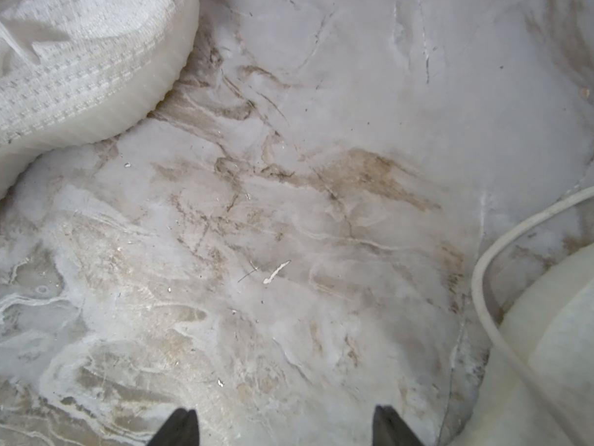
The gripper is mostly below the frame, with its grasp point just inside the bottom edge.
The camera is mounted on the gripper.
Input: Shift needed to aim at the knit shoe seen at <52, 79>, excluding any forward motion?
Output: left 12.2 centimetres, up 7.9 centimetres
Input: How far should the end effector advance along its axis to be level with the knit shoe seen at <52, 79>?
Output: roughly 12.2 centimetres
